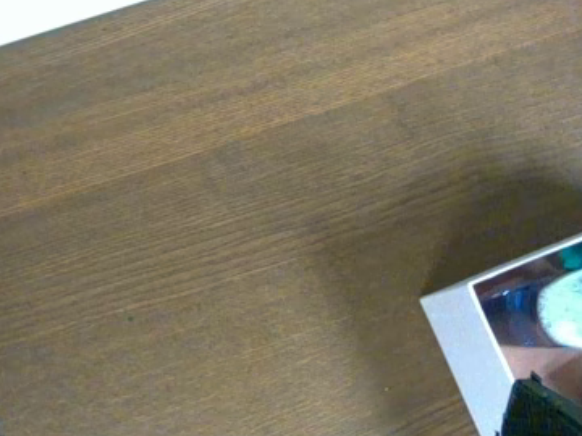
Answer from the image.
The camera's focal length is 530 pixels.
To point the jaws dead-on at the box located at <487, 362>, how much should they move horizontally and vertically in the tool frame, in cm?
To line the gripper up with the box located at <487, 362> in its own frame, it should move 14 centimeters to the right and 13 centimeters down.
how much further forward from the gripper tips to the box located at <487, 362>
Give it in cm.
17 centimeters along the approach axis.
